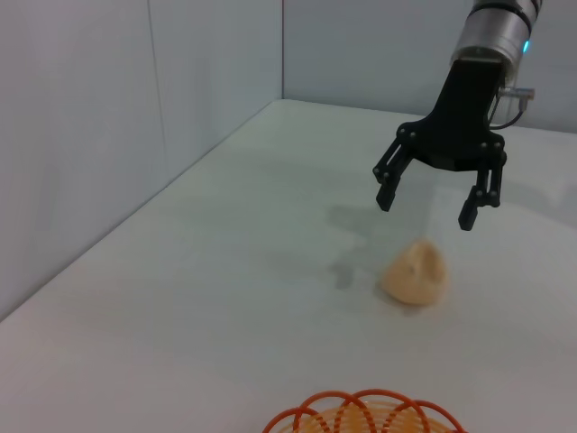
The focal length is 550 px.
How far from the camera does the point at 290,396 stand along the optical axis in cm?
41.1

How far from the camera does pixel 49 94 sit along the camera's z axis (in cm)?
47.1

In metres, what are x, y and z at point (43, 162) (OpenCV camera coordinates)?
(-0.208, -0.049, 0.484)

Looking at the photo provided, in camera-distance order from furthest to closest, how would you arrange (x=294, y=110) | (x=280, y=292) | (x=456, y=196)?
(x=294, y=110) → (x=456, y=196) → (x=280, y=292)

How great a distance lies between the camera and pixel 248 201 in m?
0.67

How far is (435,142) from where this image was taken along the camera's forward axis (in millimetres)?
460

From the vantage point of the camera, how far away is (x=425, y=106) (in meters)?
0.92

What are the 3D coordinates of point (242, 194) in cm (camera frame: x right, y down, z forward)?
(-5.0, -3.1, 68.1)

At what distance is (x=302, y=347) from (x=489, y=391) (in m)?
0.15

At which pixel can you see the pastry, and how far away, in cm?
(414, 271), 47.9 cm

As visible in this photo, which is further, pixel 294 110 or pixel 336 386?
pixel 294 110

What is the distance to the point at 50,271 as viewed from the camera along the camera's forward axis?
0.53 m

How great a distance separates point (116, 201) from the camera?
1.961 feet

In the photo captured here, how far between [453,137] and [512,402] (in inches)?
8.27

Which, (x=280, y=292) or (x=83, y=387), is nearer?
(x=83, y=387)

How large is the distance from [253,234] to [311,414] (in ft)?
0.85

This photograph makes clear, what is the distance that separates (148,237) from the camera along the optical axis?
0.59 metres

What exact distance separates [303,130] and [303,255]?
347mm
